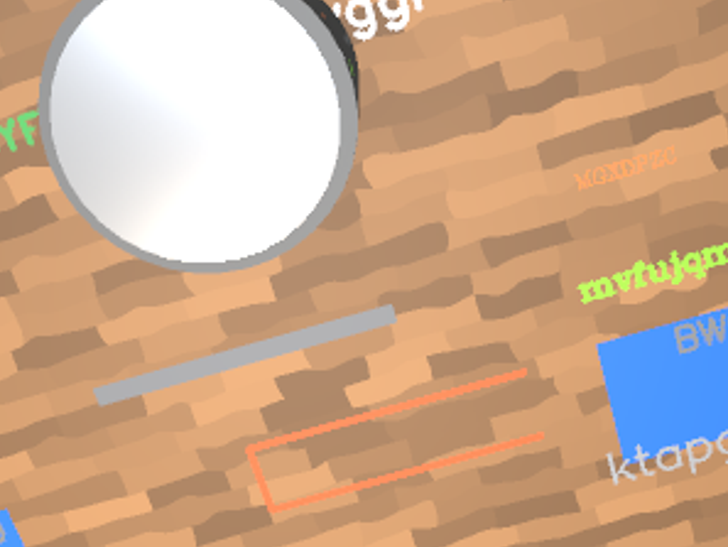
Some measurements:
(1) what depth is the can at [202, 111] at
(A) 355 millimeters (B) 200 millimeters
Solution: B
(2) Of the point at [425, 25] and the point at [278, 79], which one is farther from the camera?
(A) the point at [425, 25] (B) the point at [278, 79]
Solution: A
(3) Which has the larger distance to the camera, the point at [13, 428] or the point at [256, 30]?
(A) the point at [13, 428] (B) the point at [256, 30]
Solution: A
(4) If I'm looking through this camera, how far away is the point at [702, 280]?
(A) 328 millimeters (B) 184 millimeters
Solution: A
